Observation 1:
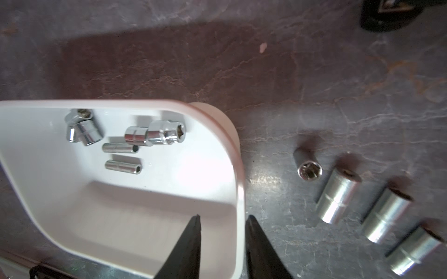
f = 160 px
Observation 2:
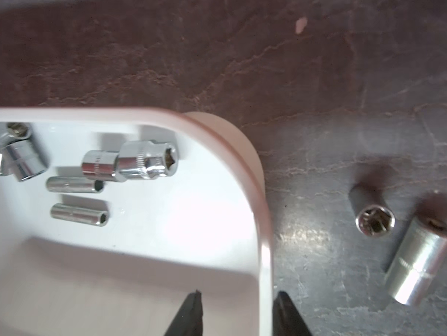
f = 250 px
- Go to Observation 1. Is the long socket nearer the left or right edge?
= right
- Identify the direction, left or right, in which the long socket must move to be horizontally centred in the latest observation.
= left
